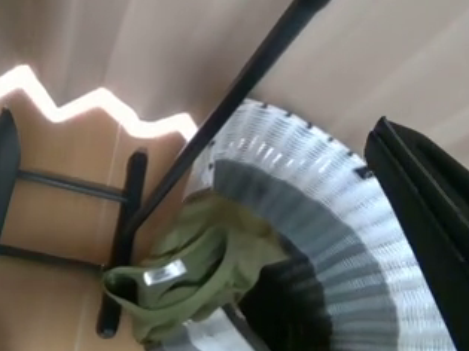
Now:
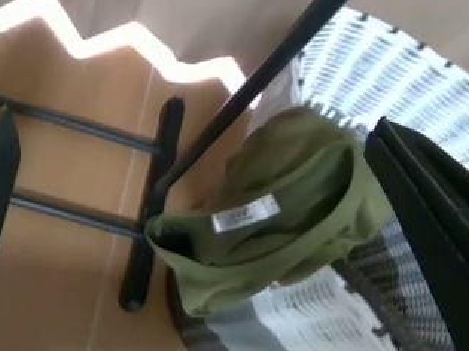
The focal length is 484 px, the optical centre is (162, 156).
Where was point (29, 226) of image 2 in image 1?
[16, 271]
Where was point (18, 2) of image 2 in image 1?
[1, 78]
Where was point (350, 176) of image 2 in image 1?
[225, 249]
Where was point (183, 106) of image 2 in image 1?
[146, 158]
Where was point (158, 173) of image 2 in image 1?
[126, 219]
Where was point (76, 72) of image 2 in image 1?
[53, 134]
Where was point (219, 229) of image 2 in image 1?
[149, 283]
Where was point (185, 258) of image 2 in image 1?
[129, 302]
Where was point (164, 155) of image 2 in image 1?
[131, 203]
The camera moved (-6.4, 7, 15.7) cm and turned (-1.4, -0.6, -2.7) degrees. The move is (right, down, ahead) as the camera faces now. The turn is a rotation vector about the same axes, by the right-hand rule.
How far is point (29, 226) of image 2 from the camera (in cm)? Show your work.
In image 1: (16, 271)
Lens distortion: small
Without the rotation = (16, 271) rotated by (1.4, 0.6, 2.7) degrees = (17, 251)
Parallax in y = 251 - 226 = 25 px
Pixels from centre = 251 - 156 = 95 px
Depth = (focal length * move down - pixels from centre * move ahead) / parallax = (484 * 7 - 95 * 15.7) / 25 = (3388 - 1491.5) / 25 = 1896.5 / 25 = 75.9 cm
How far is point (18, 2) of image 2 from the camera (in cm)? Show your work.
In image 1: (1, 78)
Lens distortion: small
Without the rotation = (1, 78) rotated by (1.4, 0.6, 2.7) degrees = (10, 59)
Parallax in y = 59 - 2 = 57 px
Pixels from centre = 59 - 156 = -97 px
Depth = (focal length * move down - pixels from centre * move ahead) / parallax = (484 * 7 - (-97) * 15.7) / 57 = (3388 - (-1522.9)) / 57 = 4910.9 / 57 = 86.2 cm
